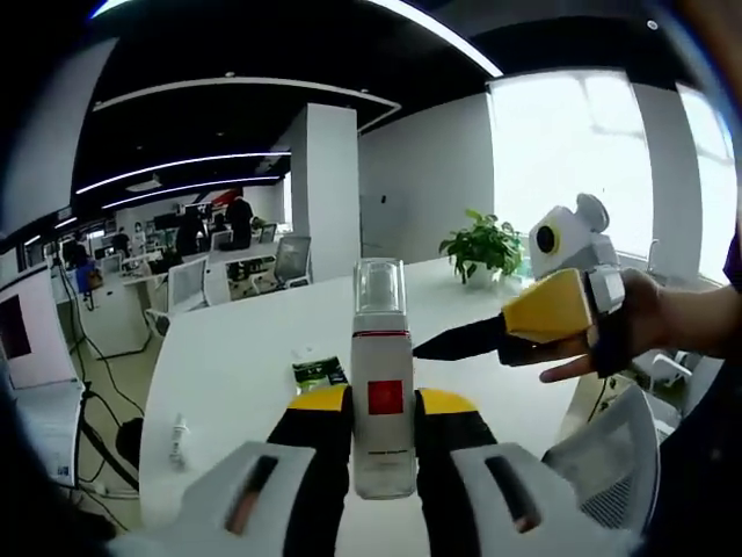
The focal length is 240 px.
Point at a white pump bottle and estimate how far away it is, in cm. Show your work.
Location: (383, 389)
Edges: (351, 379), (412, 377)
Apparent span = sqrt((412 - 351)^2 + (379 - 377)^2) = 61 px
True span ≈ 2.7 cm
Depth = focal length * true span / apparent span = 240 * 2.7 / 61 = 10.6 cm
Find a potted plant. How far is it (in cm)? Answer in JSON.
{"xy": [481, 244], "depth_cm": 99.7}
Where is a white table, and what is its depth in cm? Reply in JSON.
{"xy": [232, 371], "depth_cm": 51.5}
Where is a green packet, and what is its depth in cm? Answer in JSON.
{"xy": [315, 371], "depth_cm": 53.3}
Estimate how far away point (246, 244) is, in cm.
298.2
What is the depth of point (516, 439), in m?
0.30
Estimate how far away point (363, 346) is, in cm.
10.8
